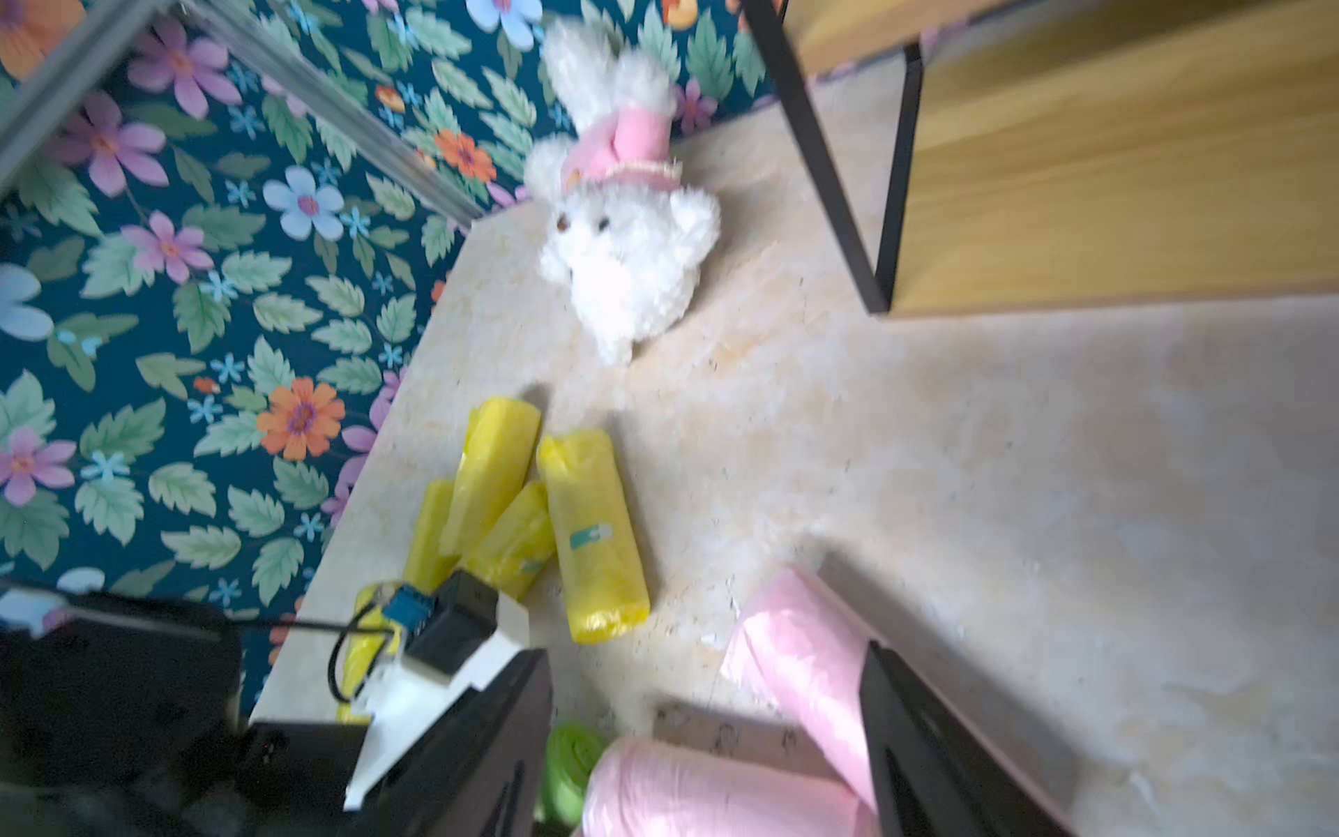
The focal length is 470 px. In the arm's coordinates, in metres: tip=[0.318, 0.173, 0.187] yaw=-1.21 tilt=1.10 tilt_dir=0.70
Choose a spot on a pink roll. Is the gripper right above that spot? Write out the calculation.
Pink roll: at (662, 792)
Spot straight below the gripper: (906, 695)
Error right in the picture ~ -0.106 m
Error up in the picture ~ -0.037 m
Picture right, in the arm's axes = (cos(yaw), sin(yaw)) = (cos(-1.21), sin(-1.21)) = (0.353, -0.936)
Picture up, in the arm's axes = (-sin(yaw), cos(yaw)) = (0.936, 0.353)
Move = error right * picture right + error up * picture up = -0.106 * (0.353, -0.936) + (-0.037) * (0.936, 0.353) = (-0.072, 0.086) m
Goal = tip + move = (0.318, 0.173) + (-0.072, 0.086) = (0.246, 0.259) m
Length of the move = sqrt((-0.072)**2 + 0.086**2) = 0.112 m
Lined up (within 0.02 m)? 0.112 >= 0.02, so no
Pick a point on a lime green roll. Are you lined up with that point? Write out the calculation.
Lime green roll: at (579, 745)
Spot straight below the gripper: (906, 695)
Error right in the picture ~ -0.182 m
Error up in the picture ~ -0.024 m
Picture right, in the arm's axes = (cos(yaw), sin(yaw)) = (cos(-1.21), sin(-1.21)) = (0.353, -0.936)
Picture up, in the arm's axes = (-sin(yaw), cos(yaw)) = (0.936, 0.353)
Move = error right * picture right + error up * picture up = -0.182 * (0.353, -0.936) + (-0.024) * (0.936, 0.353) = (-0.087, 0.162) m
Goal = tip + move = (0.318, 0.173) + (-0.087, 0.162) = (0.231, 0.335) m
Length of the move = sqrt((-0.087)**2 + 0.162**2) = 0.184 m
Lined up (within 0.02 m)? 0.184 >= 0.02, so no
